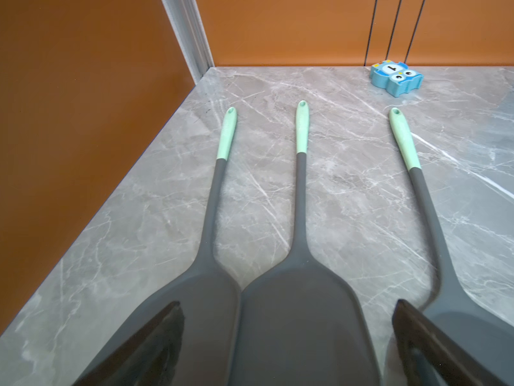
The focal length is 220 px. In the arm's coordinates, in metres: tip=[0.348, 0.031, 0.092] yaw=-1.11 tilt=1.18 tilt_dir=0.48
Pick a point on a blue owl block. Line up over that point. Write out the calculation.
Blue owl block: pixel (396, 77)
Where the gripper would land: (294, 334)
Gap right in the image ≈ 0.160 m
Gap up in the image ≈ 0.305 m
Image right, in the arm's axes = (cos(yaw), sin(yaw)) = (cos(-1.11), sin(-1.11)) = (0.445, -0.896)
Image up, in the arm's axes = (-sin(yaw), cos(yaw)) = (0.896, 0.445)
Move = gap right * image right + gap up * image up = 0.160 * (0.445, -0.896) + 0.305 * (0.896, 0.445) = (0.344, -0.008) m
New position = tip + move = (0.348, 0.031) + (0.344, -0.008) = (0.692, 0.023) m
Distance to move = sqrt(0.344^2 + (-0.008)^2) = 0.344 m
Lined up to begin with (within 0.02 m)? 0.344 >= 0.02, so no
